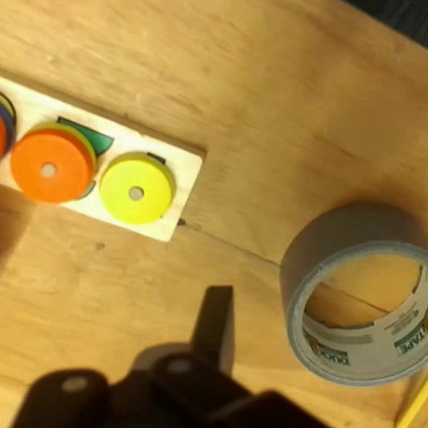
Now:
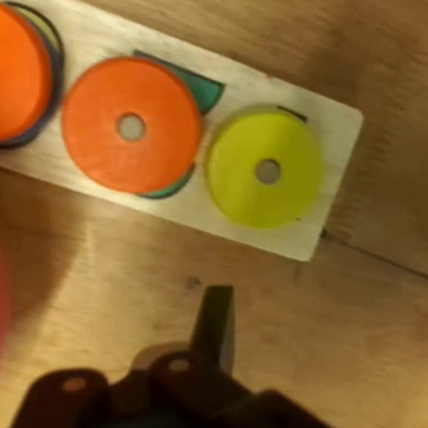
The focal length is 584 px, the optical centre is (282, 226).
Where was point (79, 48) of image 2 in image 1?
[25, 113]
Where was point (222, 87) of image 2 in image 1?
[112, 139]
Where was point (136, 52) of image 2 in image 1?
[59, 117]
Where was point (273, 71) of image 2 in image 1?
[150, 126]
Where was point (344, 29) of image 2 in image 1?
[196, 102]
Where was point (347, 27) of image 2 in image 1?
[198, 101]
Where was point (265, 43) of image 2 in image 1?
[145, 108]
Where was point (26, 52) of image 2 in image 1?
out of view
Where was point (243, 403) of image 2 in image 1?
on the gripper
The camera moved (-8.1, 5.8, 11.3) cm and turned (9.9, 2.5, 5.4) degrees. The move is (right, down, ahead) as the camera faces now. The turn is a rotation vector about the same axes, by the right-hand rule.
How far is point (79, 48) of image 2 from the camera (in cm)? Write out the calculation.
Same point in image 1: (25, 113)
Lens distortion: small
With the camera's turn undone = (25, 113) rotated by (-9.9, -2.5, -5.4) degrees = (-7, 240)
Shift in y = 240 - 48 = 192 px
Pixels from centre = 240 - 226 = 14 px
Depth = (focal length * move down - pixels from centre * move ahead) / shift = (584 * 5.8 - 14 * 11.3) / 192 = (3387.2 - 158.2) / 192 = 3229 / 192 = 16.8 cm
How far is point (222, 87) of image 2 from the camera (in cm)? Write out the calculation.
Same point in image 1: (112, 139)
Lens distortion: small
With the camera's turn undone = (112, 139) rotated by (-9.9, -2.5, -5.4) degrees = (83, 258)
Shift in y = 258 - 87 = 171 px
Pixels from centre = 258 - 226 = 32 px
Depth = (focal length * move down - pixels from centre * move ahead) / shift = (584 * 5.8 - 32 * 11.3) / 171 = (3387.2 - 361.6) / 171 = 3025.6 / 171 = 17.7 cm
